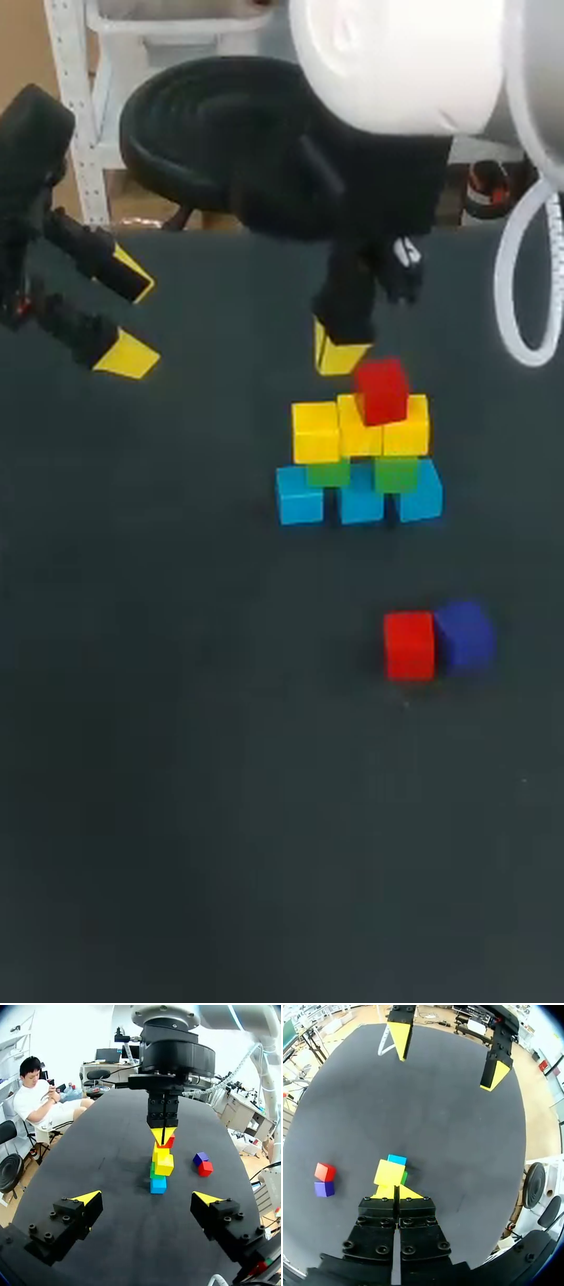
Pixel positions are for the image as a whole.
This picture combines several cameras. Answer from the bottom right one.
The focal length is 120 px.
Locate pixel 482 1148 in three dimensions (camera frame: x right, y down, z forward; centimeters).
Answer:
(13.0, 0.7, 25.0)

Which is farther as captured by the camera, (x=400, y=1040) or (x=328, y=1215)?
(x=328, y=1215)

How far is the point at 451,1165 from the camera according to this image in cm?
23.6

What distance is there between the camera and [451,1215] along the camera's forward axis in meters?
0.219

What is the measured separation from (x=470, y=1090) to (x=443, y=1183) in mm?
224

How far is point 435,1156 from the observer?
234mm

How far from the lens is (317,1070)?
3.342ft

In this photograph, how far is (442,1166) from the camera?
0.765 feet

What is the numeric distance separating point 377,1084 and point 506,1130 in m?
0.338

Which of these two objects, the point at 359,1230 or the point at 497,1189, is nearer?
the point at 359,1230

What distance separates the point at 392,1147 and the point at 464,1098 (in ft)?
0.646

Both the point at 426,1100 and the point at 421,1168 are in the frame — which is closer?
the point at 421,1168

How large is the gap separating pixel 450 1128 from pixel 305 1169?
348 mm

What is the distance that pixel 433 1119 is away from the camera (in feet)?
0.808

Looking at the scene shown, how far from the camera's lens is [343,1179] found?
0.668 ft

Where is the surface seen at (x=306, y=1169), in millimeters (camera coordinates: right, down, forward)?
(-273, 62, 190)

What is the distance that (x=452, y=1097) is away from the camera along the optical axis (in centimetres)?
26.1

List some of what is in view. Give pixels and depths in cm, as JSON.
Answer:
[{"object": "yellow cube", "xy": [390, 1172], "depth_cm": 13.5}]
